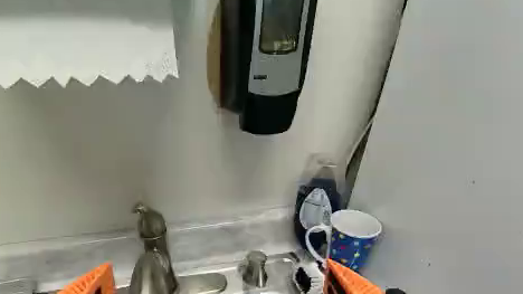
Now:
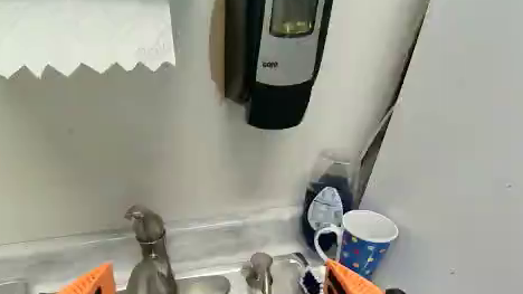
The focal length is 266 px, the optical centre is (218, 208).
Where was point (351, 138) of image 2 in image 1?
[338, 144]
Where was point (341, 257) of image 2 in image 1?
[330, 254]
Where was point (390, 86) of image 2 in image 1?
[370, 96]
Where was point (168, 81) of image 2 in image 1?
[171, 92]
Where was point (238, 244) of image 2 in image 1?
[234, 243]
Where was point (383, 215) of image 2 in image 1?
[368, 213]
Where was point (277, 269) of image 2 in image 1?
[272, 267]
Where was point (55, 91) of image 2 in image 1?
[68, 100]
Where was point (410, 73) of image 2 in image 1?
[387, 83]
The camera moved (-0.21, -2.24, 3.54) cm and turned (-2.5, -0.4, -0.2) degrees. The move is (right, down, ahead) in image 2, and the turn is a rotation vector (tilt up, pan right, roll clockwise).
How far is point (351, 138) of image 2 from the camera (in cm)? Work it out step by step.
In image 1: (338, 144)
Lens distortion: small
Corrected for the turn = (338, 144) rotated by (2.5, 0.4, 0.2) degrees = (342, 132)
Parallax in x = 342 − 351 = -9 px, too small to triangulate
Depth by eye ≈ 51.8 cm
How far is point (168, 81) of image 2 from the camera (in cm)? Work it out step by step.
In image 1: (171, 92)
Lens distortion: small
Corrected for the turn = (171, 92) rotated by (2.5, 0.4, 0.2) degrees = (172, 78)
Parallax in x = 172 − 168 = 4 px, too small to triangulate
Depth by eye ≈ 39.6 cm
